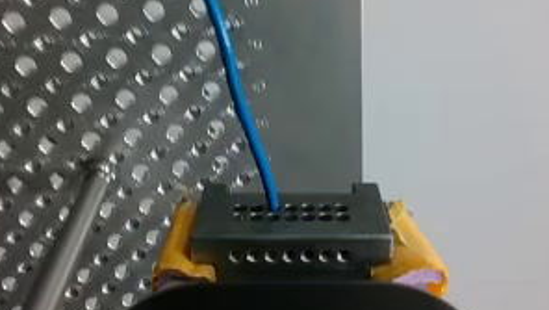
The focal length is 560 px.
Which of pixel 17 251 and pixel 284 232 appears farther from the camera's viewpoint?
pixel 17 251

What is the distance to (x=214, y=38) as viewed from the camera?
0.252 m

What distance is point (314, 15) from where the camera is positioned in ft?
0.820

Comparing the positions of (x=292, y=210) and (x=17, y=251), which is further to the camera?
(x=17, y=251)

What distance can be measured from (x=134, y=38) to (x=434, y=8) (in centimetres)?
15.7

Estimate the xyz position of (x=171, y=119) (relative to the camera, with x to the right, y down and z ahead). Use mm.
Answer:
(-49, -17, 268)

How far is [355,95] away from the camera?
0.269 metres

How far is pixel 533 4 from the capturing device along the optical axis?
29.9cm

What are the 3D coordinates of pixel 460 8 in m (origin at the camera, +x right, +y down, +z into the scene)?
(0.100, -0.078, 0.297)

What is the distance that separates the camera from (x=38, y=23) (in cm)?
24.3

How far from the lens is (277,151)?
11.01 inches

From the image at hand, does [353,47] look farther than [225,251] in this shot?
Yes

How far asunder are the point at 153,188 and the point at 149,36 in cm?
7.8

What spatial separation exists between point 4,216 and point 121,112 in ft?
0.277

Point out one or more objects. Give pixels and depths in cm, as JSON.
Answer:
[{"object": "metal rod", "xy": [63, 264], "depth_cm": 21.2}]

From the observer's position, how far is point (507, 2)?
29.7 cm

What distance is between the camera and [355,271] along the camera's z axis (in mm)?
112

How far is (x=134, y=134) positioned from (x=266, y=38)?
79 millimetres
